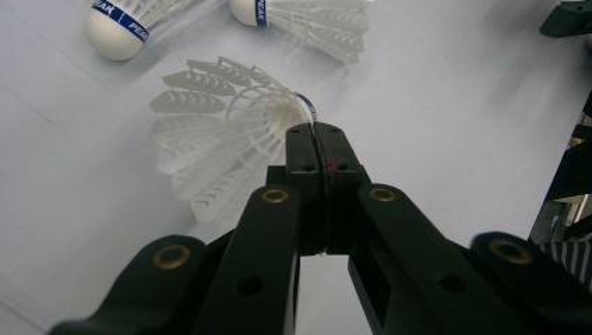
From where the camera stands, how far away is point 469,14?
24.9 cm

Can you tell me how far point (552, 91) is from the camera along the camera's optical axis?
0.263 meters

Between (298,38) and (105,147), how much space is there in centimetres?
13.1

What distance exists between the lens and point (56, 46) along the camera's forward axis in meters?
0.154

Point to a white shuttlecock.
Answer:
(217, 133)

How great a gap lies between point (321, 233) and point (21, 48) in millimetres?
174

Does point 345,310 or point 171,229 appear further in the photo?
point 345,310

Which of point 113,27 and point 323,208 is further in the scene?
point 113,27

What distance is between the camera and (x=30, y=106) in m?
0.146

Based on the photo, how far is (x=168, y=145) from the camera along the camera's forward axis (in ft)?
0.519

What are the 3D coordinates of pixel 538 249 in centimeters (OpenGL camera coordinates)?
(4.9, -1.6, -6.1)

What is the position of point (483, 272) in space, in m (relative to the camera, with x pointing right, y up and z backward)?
(0.037, -0.021, -0.059)

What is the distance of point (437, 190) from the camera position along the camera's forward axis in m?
0.210

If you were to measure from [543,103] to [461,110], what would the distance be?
0.300ft

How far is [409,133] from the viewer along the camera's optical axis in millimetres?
211

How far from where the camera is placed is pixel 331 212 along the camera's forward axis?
8.8 cm

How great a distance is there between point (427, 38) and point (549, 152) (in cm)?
14.1

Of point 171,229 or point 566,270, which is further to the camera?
point 171,229
